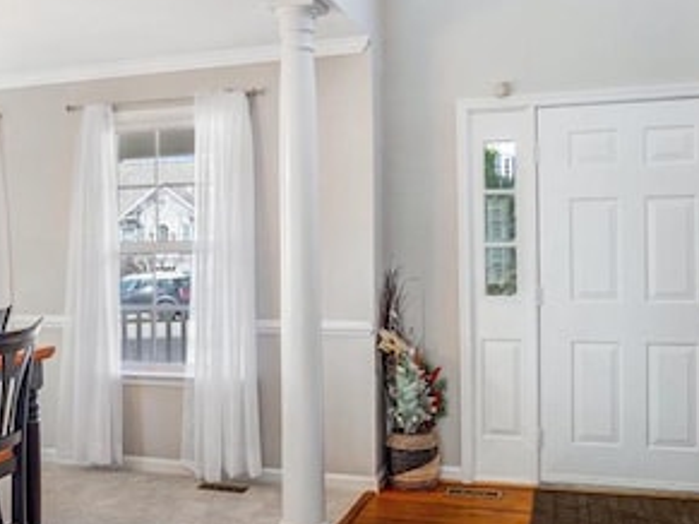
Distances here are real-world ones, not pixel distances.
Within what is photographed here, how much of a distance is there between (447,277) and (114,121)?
6.99 feet

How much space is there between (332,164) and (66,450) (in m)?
2.32

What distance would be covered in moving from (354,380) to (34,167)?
2362mm

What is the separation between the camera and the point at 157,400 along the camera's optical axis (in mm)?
5213

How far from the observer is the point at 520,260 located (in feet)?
16.8

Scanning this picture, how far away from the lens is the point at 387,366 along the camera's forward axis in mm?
5040

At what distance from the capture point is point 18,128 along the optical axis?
17.8 feet

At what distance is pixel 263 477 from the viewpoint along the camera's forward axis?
4997mm

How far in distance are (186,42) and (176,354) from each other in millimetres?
1784

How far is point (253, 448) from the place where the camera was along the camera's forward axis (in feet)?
16.2

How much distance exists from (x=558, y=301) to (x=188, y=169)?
219 cm

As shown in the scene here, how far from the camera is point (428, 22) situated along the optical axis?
519cm

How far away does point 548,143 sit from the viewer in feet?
16.6

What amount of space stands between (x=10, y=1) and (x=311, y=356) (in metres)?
2.06

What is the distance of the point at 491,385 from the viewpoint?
16.9ft

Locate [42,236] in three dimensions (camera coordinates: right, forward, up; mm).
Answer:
(-1900, 5401, 158)

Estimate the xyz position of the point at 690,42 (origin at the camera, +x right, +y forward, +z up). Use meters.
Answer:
(1.71, 4.92, 1.11)

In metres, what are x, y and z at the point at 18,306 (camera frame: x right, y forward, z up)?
(-2.08, 5.44, -0.28)
